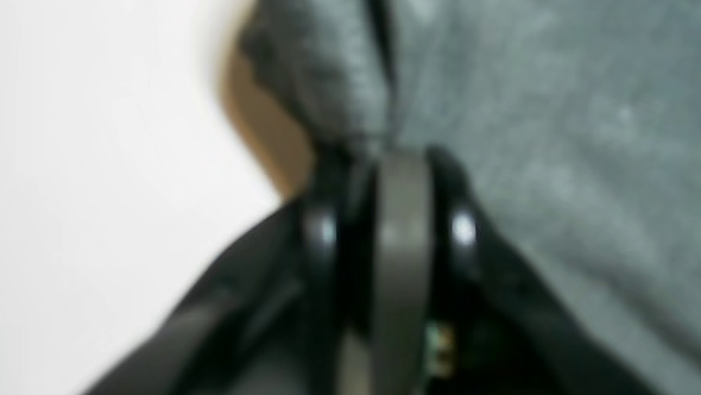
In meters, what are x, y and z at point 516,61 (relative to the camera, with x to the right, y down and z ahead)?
(0.035, -0.028, 0.135)

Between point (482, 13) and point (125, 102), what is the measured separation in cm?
7.4

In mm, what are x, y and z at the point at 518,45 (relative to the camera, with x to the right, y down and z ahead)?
(35, -32, 136)

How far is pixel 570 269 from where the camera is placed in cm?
13.2

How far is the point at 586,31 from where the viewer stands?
0.138 meters

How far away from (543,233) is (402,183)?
0.045m

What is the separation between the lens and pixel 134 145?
129 mm

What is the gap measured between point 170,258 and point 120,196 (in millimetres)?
15

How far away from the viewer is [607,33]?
139mm

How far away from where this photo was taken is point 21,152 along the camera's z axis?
12.9 centimetres

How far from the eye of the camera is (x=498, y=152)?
0.132 meters

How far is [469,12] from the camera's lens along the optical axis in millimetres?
134

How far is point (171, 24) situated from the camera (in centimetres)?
13.0

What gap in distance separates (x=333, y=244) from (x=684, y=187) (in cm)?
8.6

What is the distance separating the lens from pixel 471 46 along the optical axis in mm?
134

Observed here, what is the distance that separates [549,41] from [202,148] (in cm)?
7.5

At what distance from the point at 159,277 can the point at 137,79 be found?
3.9 cm

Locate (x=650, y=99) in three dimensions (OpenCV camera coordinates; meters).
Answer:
(0.065, -0.021, 0.138)
